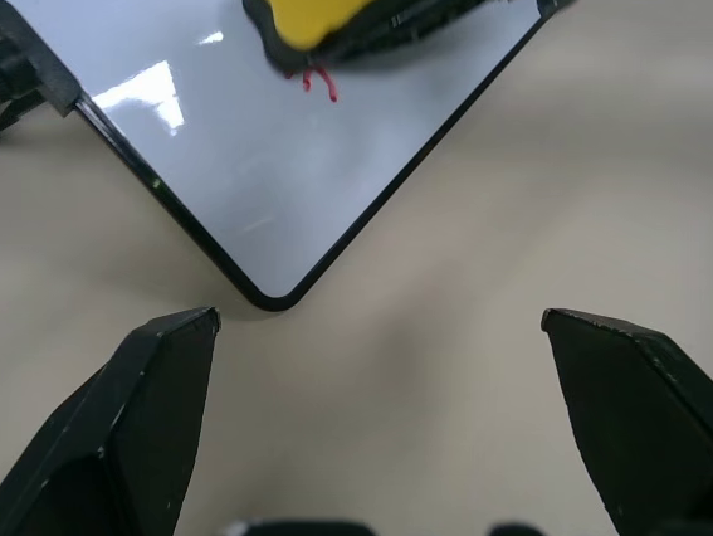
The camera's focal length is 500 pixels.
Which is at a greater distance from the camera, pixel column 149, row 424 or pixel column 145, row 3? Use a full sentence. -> Of pixel column 149, row 424 and pixel column 145, row 3, the one with the larger depth is pixel column 145, row 3.
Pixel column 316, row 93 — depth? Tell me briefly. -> The depth of pixel column 316, row 93 is 0.199 metres.
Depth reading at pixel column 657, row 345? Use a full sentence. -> The distance from the camera to pixel column 657, row 345 is 0.075 metres.
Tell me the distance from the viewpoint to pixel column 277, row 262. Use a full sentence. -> From where the picture was taken, pixel column 277, row 262 is about 0.183 metres away.
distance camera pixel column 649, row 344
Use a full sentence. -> In this image, the depth of pixel column 649, row 344 is roughly 0.075 metres.
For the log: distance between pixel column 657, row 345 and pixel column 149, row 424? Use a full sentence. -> Going straight from pixel column 657, row 345 to pixel column 149, row 424 covers 0.075 metres.
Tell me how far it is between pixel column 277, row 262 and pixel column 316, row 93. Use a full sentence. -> The actual distance between pixel column 277, row 262 and pixel column 316, row 93 is close to 0.070 metres.
